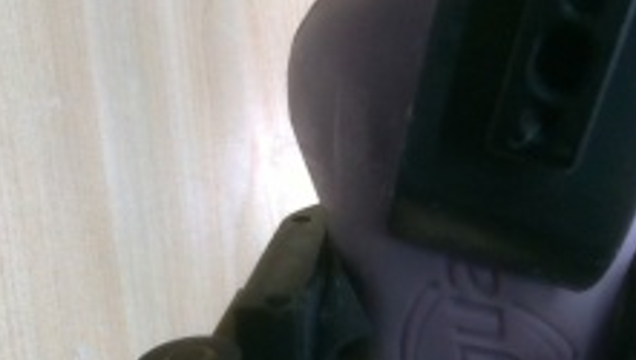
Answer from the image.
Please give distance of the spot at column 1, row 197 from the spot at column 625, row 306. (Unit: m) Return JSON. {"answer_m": 0.158}
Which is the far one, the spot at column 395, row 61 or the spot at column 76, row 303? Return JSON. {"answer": "spot at column 76, row 303"}
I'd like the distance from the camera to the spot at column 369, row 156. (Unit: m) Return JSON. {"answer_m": 0.070}
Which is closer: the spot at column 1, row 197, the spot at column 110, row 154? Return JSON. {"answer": "spot at column 1, row 197"}
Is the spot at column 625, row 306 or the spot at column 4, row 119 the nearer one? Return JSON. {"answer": "spot at column 625, row 306"}
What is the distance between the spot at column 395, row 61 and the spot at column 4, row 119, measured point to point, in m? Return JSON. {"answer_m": 0.144}
